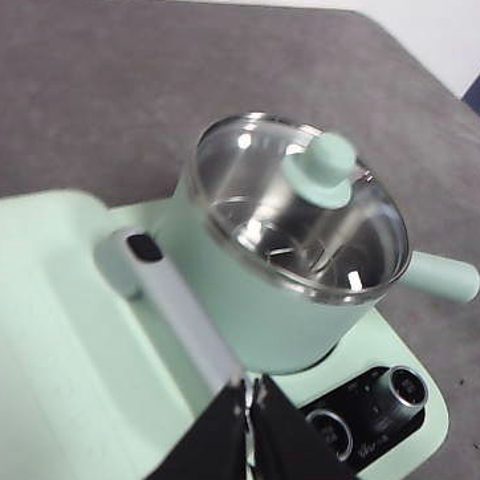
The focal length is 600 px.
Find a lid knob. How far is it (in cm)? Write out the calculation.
Location: (317, 171)
Opposite edges: (297, 192), (355, 154)
Span in the image = sqrt((355 - 297)**2 + (192 - 154)**2) = 69 px
Real span ~ 4.2 cm
Depth = focal length * real span / span in the image = 600 * 4.2 / 69 = 36.5 cm
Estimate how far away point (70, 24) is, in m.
0.68
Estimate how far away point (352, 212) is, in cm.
40.4
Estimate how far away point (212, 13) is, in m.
0.84
